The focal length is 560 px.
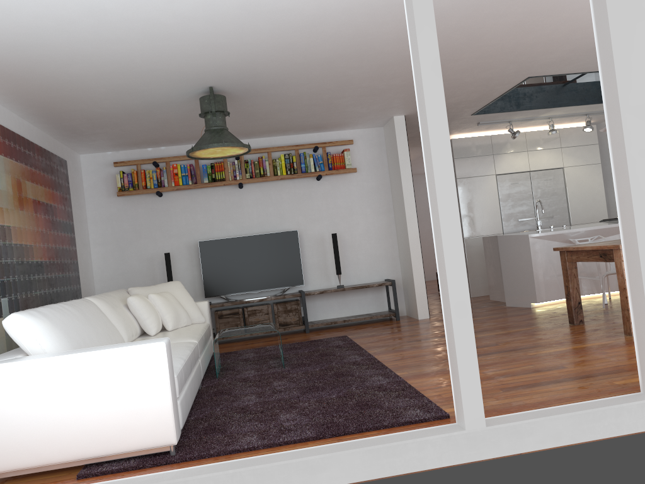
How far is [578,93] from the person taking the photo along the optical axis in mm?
7497

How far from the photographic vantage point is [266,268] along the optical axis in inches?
273

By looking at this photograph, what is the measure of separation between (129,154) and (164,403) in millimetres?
4827

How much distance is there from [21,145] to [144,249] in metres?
2.22

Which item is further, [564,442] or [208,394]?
[208,394]

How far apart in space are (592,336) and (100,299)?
158 inches

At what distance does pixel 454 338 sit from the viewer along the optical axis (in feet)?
7.43

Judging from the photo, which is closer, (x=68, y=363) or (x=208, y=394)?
(x=68, y=363)

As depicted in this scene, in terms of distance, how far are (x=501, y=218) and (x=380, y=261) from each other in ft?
7.96

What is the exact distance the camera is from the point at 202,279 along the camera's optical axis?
277 inches

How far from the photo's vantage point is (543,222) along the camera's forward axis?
8.68m

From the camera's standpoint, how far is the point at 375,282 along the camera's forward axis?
7307 millimetres

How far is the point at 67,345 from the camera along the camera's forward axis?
10.2 ft

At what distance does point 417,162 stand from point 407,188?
14.8 ft

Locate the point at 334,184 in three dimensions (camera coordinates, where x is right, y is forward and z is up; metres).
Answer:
(0.15, 7.28, 0.75)

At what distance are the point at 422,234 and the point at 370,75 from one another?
8388mm

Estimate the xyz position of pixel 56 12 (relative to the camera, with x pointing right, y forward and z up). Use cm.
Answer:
(-153, 322, 132)

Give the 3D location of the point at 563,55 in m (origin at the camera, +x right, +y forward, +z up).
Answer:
(2.25, 5.21, 1.74)

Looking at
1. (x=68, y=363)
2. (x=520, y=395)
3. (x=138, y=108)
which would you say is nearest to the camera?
(x=68, y=363)

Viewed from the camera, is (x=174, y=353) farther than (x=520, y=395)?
Yes

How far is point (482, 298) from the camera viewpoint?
8.24m

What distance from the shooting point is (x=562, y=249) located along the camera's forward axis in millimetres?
5178

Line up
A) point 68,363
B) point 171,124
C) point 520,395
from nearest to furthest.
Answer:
point 68,363, point 520,395, point 171,124
